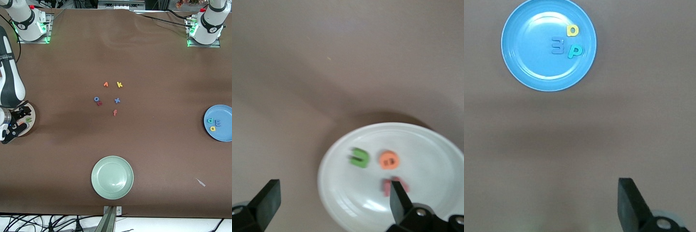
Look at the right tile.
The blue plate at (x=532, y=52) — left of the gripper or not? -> yes
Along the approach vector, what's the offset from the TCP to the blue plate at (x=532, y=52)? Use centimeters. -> Around 43.2 cm to go.
